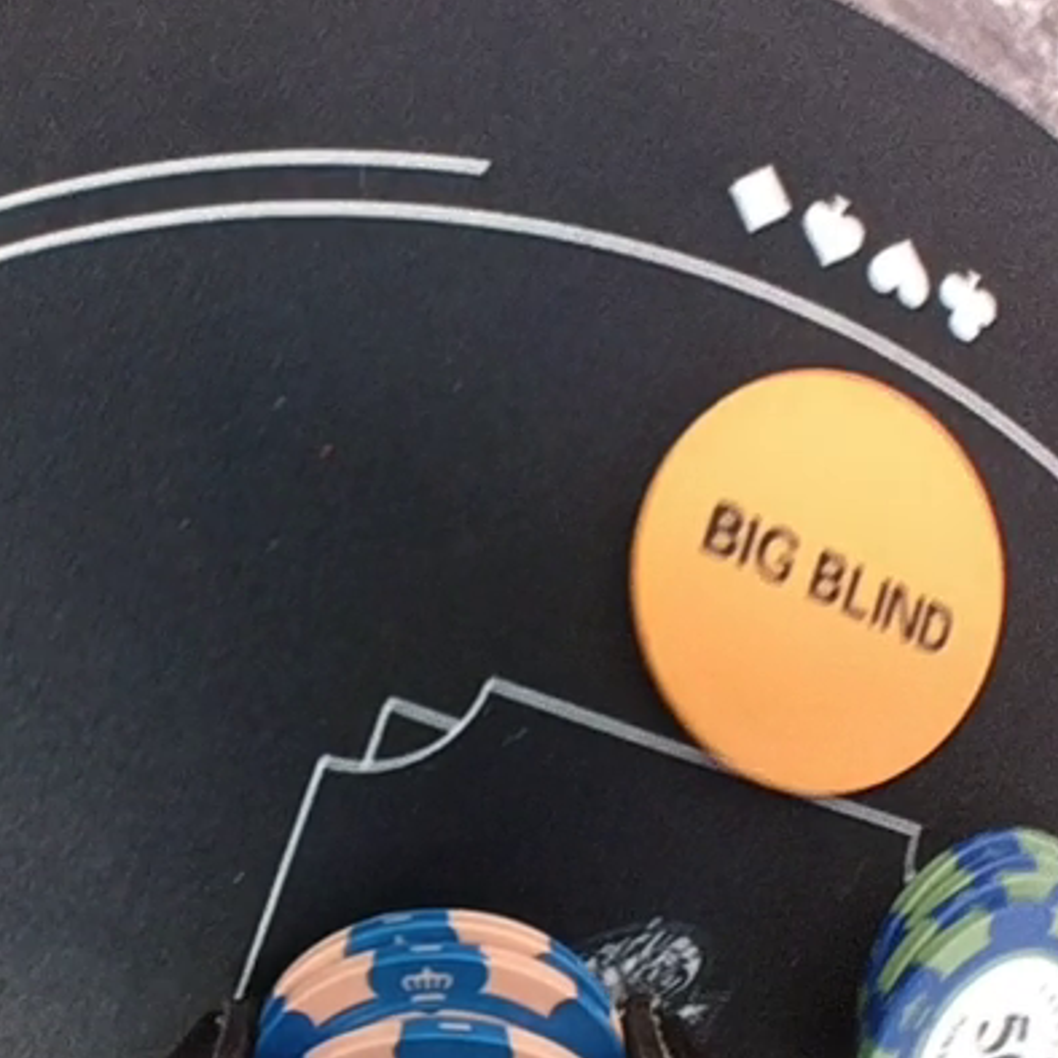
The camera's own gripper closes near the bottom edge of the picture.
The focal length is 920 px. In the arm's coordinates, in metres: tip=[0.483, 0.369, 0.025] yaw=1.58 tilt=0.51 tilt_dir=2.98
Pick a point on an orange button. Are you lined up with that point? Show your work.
Orange button: pixel (814, 543)
Going straight down, the gripper lands at: (438, 1054)
Offset right in the picture ≈ 0.044 m
Offset up in the picture ≈ 0.057 m
Picture right, in the arm's axes = (cos(yaw), sin(yaw)) = (cos(1.58), sin(1.58)) = (-0.009, 1.000)
Picture up, in the arm's axes = (-sin(yaw), cos(yaw)) = (-1.000, -0.009)
Move = offset right · picture right + offset up · picture up = 0.044 · (-0.009, 1.000) + 0.057 · (-1.000, -0.009) = (-0.057, 0.043) m
Target = tip + move = (0.483, 0.369) + (-0.057, 0.043) = (0.426, 0.412) m
Distance to move = √((-0.057)² + 0.043²) = 0.071 m
Lined up (within 0.02 m)? 0.071 ≥ 0.02, so no
